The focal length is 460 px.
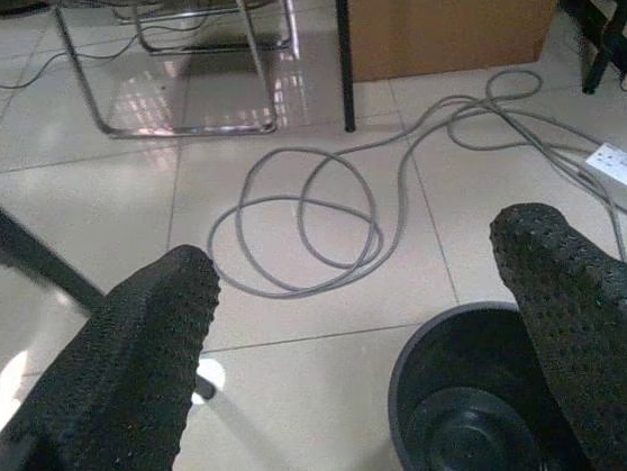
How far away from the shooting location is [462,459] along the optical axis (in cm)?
68.3

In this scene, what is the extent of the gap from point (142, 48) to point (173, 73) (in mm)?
182

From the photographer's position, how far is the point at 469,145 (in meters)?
1.02

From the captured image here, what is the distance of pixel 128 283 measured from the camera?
8.0 cm

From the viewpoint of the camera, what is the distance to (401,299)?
0.84m

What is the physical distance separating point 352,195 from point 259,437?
0.50 m

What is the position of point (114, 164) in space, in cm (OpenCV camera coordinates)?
(-48.0, -17.1, 110.6)

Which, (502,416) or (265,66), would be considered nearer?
(502,416)

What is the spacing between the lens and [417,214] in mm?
934

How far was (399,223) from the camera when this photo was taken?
927 mm

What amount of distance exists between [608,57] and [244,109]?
2.802 feet

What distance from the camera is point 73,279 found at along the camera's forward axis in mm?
440

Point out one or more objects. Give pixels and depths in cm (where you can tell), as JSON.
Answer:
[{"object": "bin", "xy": [463, 426], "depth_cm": 70.4}, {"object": "cable", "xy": [317, 224]}]

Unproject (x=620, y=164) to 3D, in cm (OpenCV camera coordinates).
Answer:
(61.5, -14.2, 90.2)

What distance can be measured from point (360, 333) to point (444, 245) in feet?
0.79

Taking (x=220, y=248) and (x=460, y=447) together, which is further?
(x=220, y=248)

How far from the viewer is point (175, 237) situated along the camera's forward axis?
3.172 ft

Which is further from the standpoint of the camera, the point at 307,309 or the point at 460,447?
the point at 307,309
